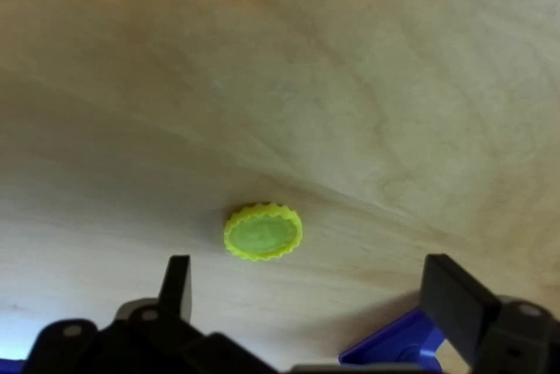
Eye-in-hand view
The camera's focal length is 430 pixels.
The distance from the camera to the single yellow disc comes out to 173 mm.
The width of the single yellow disc is 32 mm.
